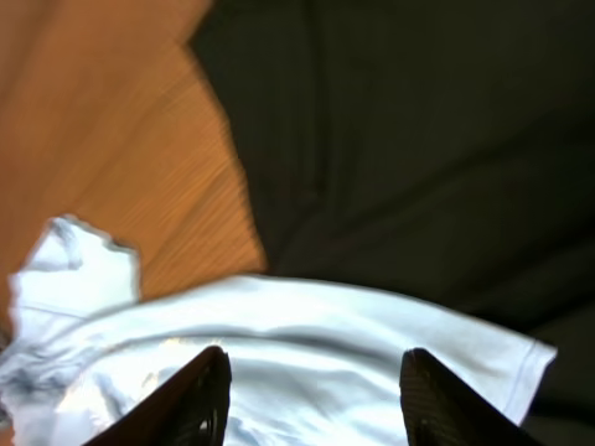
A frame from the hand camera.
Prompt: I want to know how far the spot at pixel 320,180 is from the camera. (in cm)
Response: 35.1

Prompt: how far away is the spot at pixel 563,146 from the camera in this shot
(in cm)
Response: 26.8

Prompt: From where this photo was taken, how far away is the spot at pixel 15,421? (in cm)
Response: 60.6

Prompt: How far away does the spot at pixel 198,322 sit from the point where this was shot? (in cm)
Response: 45.2

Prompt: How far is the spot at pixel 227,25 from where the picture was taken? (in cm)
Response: 35.5

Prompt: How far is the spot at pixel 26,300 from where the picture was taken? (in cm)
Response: 57.9

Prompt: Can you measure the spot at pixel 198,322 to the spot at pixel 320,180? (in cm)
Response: 22.1

